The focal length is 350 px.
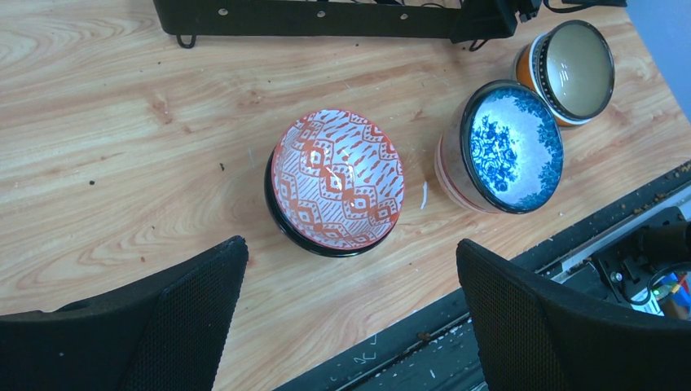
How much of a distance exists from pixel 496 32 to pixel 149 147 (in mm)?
398

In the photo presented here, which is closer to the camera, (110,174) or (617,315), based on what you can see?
(617,315)

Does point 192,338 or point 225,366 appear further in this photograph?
point 225,366

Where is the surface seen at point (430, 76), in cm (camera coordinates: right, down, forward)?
(10.2, -15.8, 45.3)

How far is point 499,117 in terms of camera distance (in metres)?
0.37

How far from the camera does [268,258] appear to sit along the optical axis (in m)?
0.34

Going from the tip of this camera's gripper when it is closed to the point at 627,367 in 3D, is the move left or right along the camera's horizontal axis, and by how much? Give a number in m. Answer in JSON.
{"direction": "right", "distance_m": 0.046}

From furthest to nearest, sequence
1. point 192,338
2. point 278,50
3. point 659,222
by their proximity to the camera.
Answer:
point 659,222 → point 278,50 → point 192,338

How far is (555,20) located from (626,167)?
258 mm

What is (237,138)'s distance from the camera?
35.7 cm

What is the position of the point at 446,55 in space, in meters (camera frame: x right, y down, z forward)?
(0.128, -0.193, 0.471)

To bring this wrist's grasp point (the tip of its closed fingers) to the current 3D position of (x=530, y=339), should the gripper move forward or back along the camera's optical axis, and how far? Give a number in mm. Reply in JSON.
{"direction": "back", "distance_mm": 62}

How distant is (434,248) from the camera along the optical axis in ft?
1.29

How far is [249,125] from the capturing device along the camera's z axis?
365mm

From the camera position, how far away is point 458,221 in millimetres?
412

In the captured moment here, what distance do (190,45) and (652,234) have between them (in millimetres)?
618

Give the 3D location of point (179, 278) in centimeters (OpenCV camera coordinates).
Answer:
(-4.7, 2.2, 9.6)

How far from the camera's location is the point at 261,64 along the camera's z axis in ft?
1.27

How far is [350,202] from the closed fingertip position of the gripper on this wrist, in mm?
183

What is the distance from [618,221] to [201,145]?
22.17 inches

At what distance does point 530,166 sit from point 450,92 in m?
0.15

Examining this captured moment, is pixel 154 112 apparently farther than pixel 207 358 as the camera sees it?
Yes

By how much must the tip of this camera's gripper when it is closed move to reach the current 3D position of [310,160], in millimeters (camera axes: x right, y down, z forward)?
(-37, -53, 172)

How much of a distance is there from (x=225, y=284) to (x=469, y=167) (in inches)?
9.62

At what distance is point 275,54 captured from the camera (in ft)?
1.29

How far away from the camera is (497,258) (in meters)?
0.12

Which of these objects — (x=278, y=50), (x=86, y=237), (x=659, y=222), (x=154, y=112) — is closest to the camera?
(x=86, y=237)
